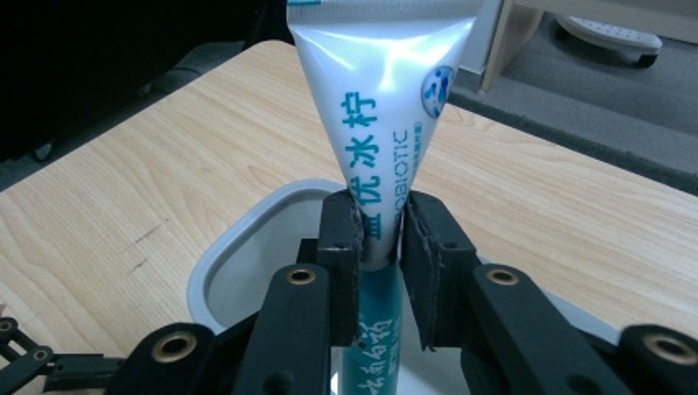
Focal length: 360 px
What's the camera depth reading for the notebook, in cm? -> I can't find the notebook in this picture.
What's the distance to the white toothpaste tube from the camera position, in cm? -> 7.6 cm, roughly.
